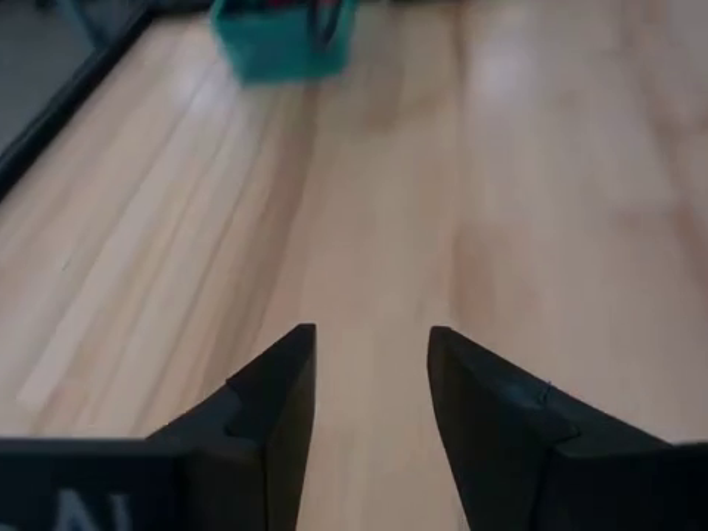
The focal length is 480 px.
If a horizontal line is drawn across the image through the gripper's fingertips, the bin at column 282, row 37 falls above it.
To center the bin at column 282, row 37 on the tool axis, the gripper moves 61 millimeters left and 107 millimeters up.
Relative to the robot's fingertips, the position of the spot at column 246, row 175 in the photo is higher.
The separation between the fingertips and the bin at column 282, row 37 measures 406 millimeters.
